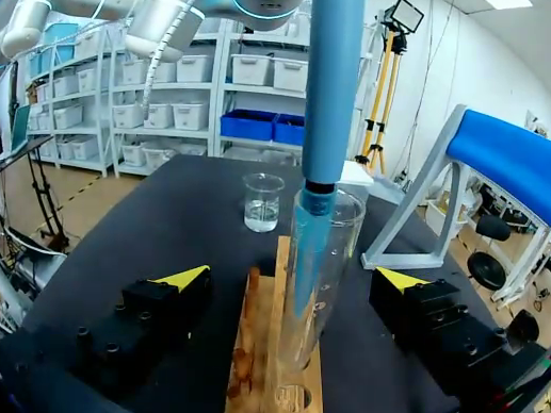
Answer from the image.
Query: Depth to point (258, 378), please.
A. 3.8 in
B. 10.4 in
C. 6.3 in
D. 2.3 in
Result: C.
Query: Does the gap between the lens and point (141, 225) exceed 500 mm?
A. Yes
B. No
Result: B.
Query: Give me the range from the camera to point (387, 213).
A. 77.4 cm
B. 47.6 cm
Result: B.
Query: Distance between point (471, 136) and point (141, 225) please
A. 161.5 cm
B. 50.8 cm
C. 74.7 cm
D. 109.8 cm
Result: B.
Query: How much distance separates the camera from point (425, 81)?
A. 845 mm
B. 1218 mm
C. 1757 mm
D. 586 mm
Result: C.
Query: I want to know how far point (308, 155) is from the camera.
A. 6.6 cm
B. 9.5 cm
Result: A.
